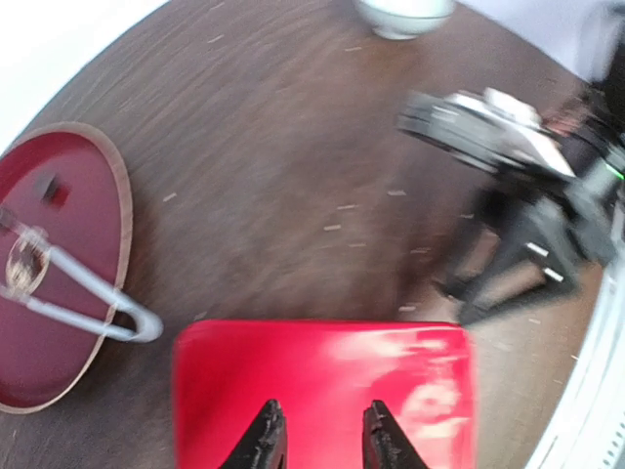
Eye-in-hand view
Identify the one closer to the camera: the point at (206, 412) or the point at (566, 425).
(A) the point at (566, 425) (B) the point at (206, 412)
(B)
Give me the difference in range between the point at (382, 211) and the point at (506, 180), the first being farther.
(A) 73 mm (B) 108 mm
(B)
how far away is the point at (204, 277) from the camera in this shot
(A) 258 mm (B) 454 mm
(A)
By how much does the camera's distance to the point at (69, 353) exceed its distance to the point at (591, 251)?
(A) 48 mm (B) 92 mm
(B)
distance the point at (566, 425) and the point at (206, 412)
(A) 165 mm (B) 317 mm (C) 86 mm (D) 45 mm
(B)
